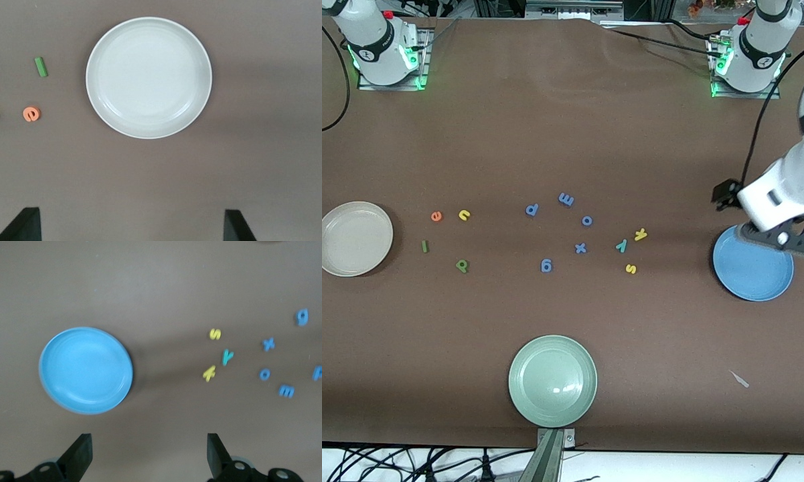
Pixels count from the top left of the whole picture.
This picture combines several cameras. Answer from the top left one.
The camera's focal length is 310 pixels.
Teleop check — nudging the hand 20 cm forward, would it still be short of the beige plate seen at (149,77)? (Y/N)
Y
